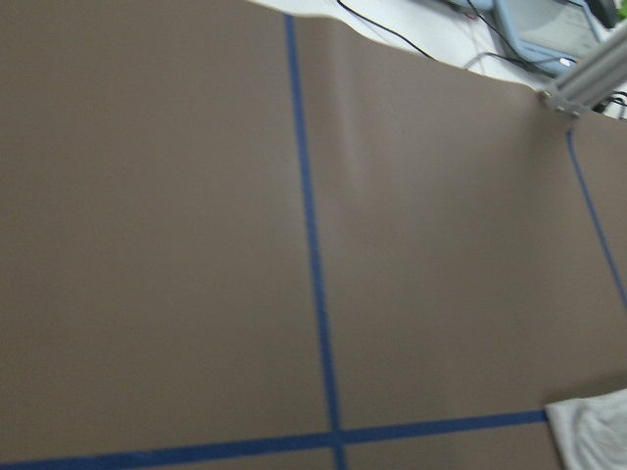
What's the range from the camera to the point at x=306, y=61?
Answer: About 476 mm
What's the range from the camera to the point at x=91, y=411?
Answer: About 289 mm
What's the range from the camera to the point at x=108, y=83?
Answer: About 382 mm
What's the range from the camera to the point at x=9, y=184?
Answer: About 323 mm
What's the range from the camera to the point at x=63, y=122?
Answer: About 355 mm
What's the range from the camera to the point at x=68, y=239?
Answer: About 324 mm
